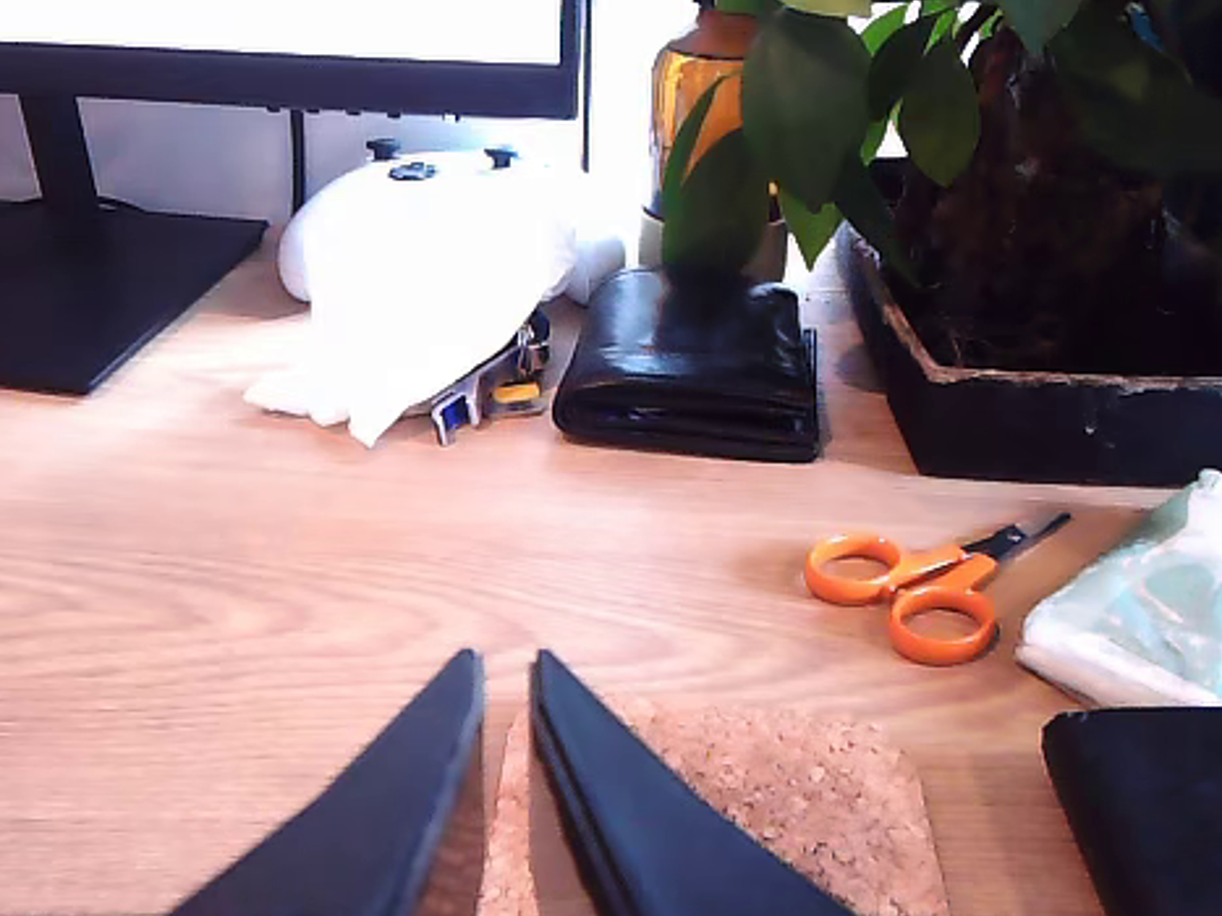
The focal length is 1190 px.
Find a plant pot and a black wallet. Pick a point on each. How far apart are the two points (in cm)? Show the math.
Plant pot: pixel (974, 422), depth ≈ 39.0 cm
Black wallet: pixel (689, 365), depth ≈ 42.8 cm
Gap across the image ≈ 8.9 cm
Depth gap = 42.8 − 39.0 = 3.8 cm
Straight-line distance = √(gap across the image² + depth gap²) = √(8.9² + 3.8²) = 9.7 cm
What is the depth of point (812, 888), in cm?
8.3
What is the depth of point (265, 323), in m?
0.527
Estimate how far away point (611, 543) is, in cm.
37.9
